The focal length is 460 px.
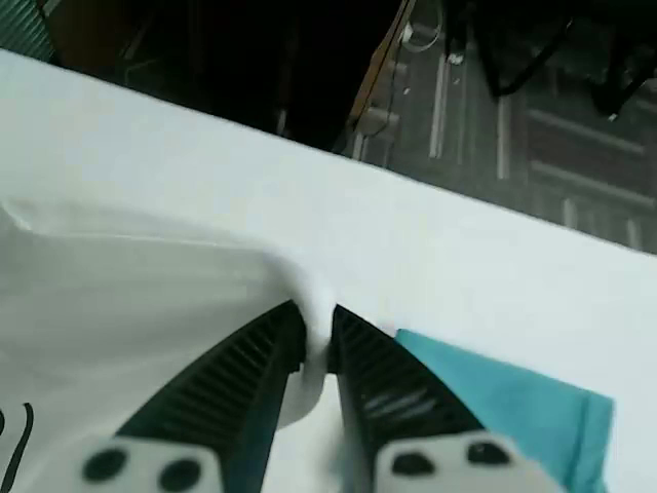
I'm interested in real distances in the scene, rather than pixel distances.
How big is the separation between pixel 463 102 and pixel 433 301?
1424 mm

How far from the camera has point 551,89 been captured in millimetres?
1775

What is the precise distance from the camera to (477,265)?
0.419 m

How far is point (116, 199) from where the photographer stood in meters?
0.376

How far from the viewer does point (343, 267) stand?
0.390 metres

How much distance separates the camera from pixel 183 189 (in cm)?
39.3

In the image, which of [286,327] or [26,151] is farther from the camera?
[26,151]

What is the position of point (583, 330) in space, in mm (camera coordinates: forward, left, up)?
(412, -217, -74)

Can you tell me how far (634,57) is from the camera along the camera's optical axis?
175.3 cm

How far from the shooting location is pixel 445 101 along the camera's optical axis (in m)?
1.636

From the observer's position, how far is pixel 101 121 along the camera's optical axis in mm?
407

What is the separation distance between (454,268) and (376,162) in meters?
1.070

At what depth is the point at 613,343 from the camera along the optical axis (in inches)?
16.21

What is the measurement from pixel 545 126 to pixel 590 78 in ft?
1.296

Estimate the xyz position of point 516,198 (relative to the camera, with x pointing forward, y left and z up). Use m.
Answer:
(1.485, -0.569, 0.154)

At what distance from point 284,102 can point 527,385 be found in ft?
3.974

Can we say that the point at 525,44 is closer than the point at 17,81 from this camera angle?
No

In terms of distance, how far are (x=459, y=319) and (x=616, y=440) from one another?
154 mm

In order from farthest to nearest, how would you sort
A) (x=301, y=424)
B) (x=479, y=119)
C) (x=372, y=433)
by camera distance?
(x=479, y=119) → (x=301, y=424) → (x=372, y=433)

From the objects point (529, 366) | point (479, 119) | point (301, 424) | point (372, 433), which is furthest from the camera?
point (479, 119)

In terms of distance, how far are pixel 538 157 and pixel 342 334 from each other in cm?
165.5

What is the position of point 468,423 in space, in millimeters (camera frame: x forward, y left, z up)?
(86, -24, -33)
